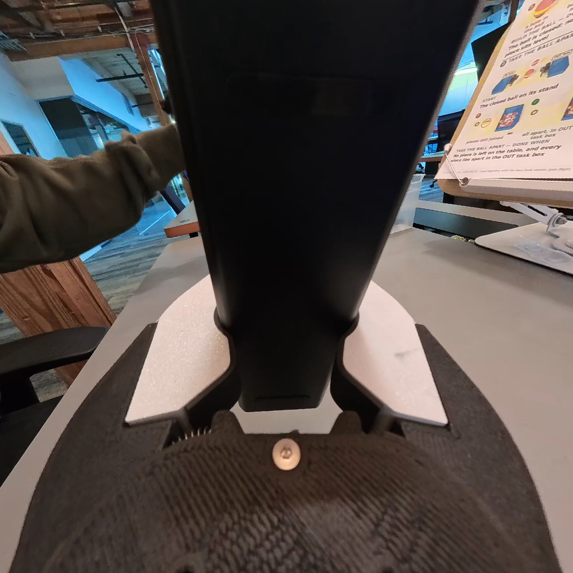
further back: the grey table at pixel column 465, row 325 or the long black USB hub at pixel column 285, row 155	the grey table
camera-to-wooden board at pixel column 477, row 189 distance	307 millimetres
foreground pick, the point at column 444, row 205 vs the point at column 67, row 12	the point at column 444, row 205
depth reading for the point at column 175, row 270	534 millimetres
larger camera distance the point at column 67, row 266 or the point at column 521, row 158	the point at column 67, row 266
